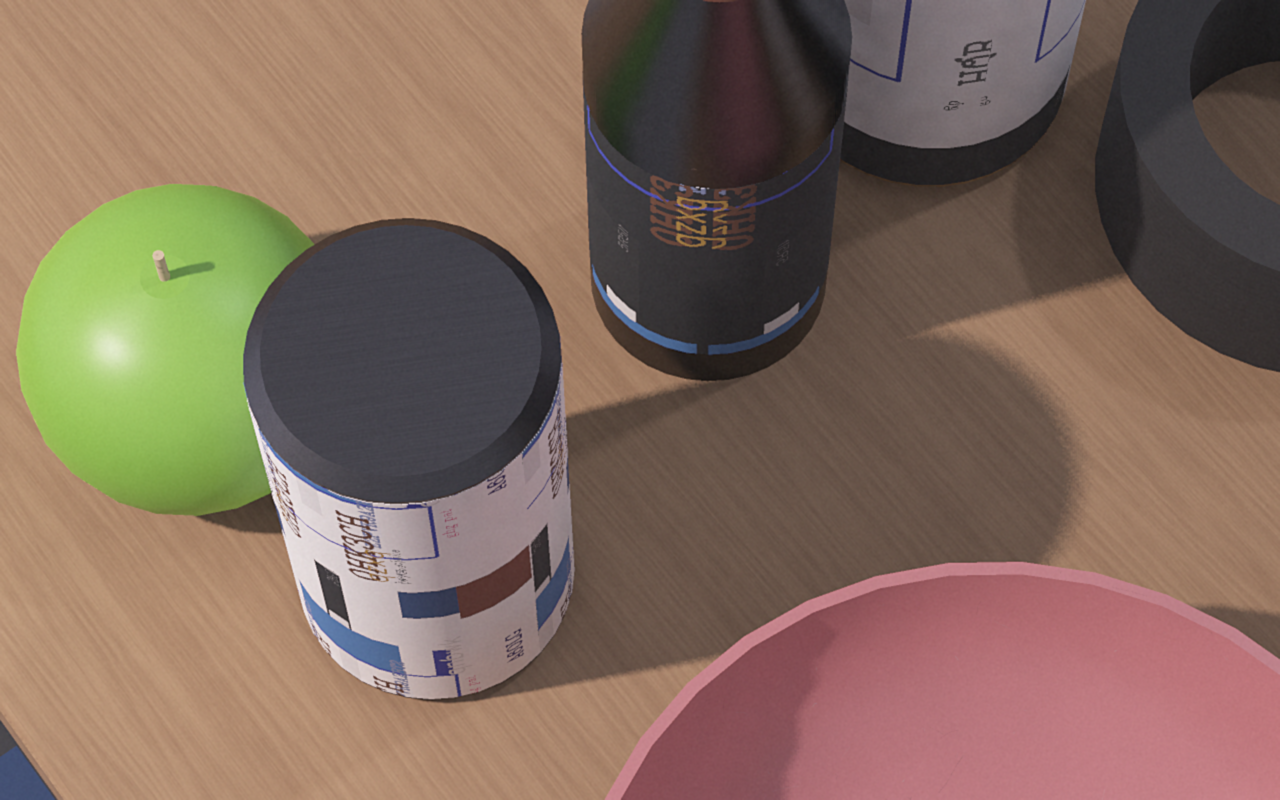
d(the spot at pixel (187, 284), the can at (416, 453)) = 100 millimeters
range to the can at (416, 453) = 624 millimeters
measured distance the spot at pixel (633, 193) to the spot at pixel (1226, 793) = 191 millimeters
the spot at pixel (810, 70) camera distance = 665 millimeters
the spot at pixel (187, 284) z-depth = 698 millimeters
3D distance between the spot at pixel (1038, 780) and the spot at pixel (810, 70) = 175 millimeters
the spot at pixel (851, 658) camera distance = 701 millimeters
